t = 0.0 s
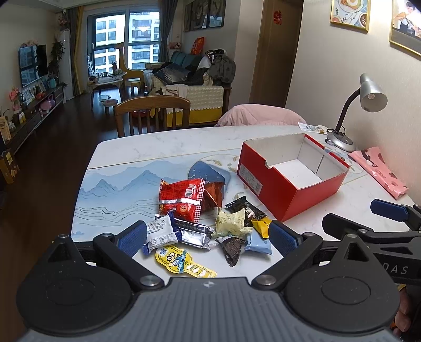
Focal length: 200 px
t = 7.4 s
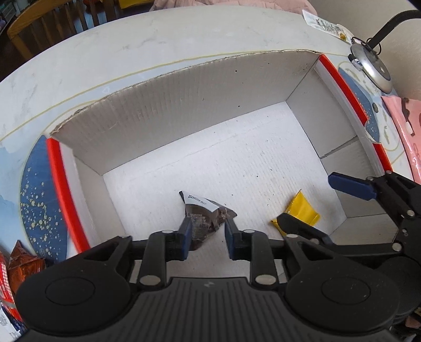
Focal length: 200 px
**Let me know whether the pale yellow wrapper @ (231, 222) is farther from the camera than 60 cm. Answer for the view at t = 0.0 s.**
Nope.

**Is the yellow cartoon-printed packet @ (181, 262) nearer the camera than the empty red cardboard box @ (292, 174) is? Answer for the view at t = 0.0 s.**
Yep.

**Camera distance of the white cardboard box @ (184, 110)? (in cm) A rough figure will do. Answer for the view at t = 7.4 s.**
18 cm.

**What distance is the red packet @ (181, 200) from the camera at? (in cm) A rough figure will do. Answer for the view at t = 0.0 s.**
40 cm.

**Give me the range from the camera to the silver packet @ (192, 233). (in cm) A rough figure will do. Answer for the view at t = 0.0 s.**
38 cm.

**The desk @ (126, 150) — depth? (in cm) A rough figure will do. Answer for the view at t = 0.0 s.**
63 cm.

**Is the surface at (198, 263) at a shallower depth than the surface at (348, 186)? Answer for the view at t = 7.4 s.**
Nope.

